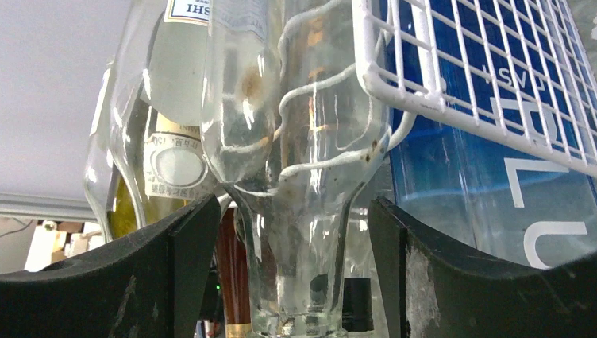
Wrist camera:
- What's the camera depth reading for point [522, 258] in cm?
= 11.5
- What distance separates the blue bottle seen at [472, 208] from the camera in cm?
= 12.6
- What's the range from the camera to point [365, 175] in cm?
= 10.9
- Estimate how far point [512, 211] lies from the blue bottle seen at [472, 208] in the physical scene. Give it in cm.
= 1.3
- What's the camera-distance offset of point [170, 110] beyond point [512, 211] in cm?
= 7.1
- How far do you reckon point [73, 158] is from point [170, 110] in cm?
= 54.7
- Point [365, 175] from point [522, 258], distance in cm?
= 6.2
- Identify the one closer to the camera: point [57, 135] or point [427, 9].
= point [427, 9]
